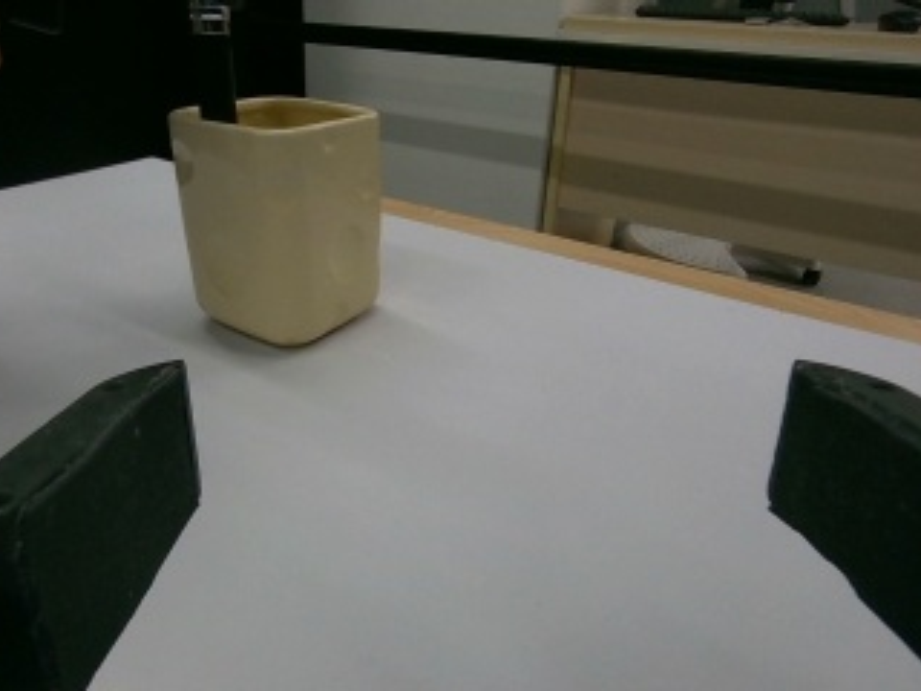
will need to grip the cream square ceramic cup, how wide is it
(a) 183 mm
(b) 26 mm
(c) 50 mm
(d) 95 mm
d
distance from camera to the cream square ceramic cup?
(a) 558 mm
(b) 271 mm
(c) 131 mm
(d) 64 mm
b
